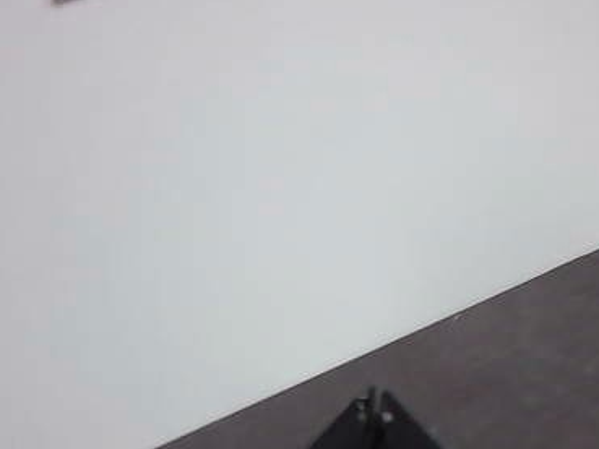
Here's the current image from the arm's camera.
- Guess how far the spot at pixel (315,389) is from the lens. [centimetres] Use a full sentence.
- Along the camera's viewing axis, the spot at pixel (315,389) is 82.1 cm out.
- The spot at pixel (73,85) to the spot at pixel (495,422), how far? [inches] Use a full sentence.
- The straight-line distance between the spot at pixel (73,85) and the spot at pixel (495,422) is 19.4 in.
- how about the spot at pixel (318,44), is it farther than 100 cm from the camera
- No.
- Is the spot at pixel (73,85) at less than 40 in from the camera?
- Yes.
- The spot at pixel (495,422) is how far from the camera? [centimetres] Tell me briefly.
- The spot at pixel (495,422) sits 64.3 cm from the camera.
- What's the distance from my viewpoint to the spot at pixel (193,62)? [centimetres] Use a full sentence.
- The distance between the lens and the spot at pixel (193,62) is 73.2 cm.
